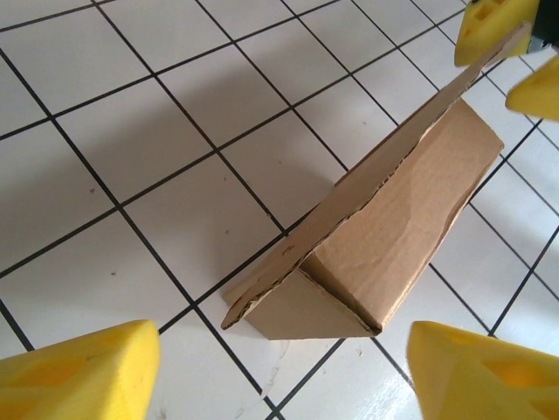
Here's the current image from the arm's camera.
Depth to the point at x=334, y=377, please. A rough figure will do. 28 centimetres from the camera.
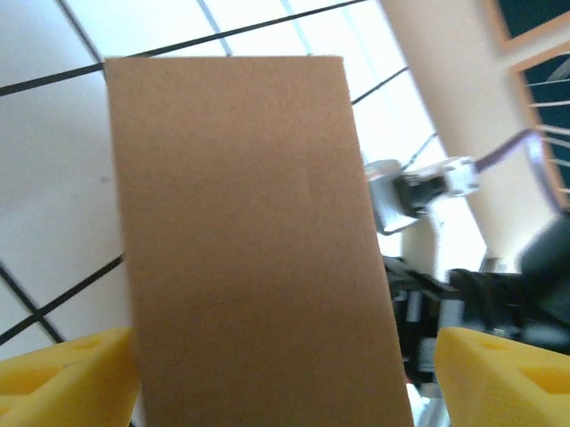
Depth to the point at x=460, y=277, please. A rough figure will do. 22 centimetres from the camera.
